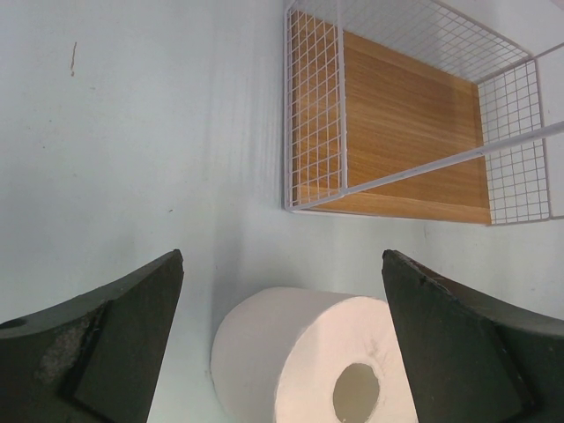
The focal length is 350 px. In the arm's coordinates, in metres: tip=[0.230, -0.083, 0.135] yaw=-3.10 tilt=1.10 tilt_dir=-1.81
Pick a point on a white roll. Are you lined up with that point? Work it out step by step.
White roll: pixel (300, 356)
Where the gripper would land if lowered vertically: (199, 260)
Error right in the picture: about 0.030 m
Error up in the picture: about -0.053 m
Picture right, in the arm's axes = (cos(yaw), sin(yaw)) = (cos(-3.10), sin(-3.10)) = (-0.999, -0.042)
Picture up, in the arm's axes = (-sin(yaw), cos(yaw)) = (0.042, -0.999)
Move = error right * picture right + error up * picture up = 0.030 * (-0.999, -0.042) + (-0.053) * (0.042, -0.999) = (-0.032, 0.052) m
New position = tip + move = (0.230, -0.083) + (-0.032, 0.052) = (0.198, -0.031) m
Length of the move = sqrt((-0.032)^2 + 0.052^2) = 0.061 m
Lined up (within 0.02 m)? 0.061 >= 0.02, so no
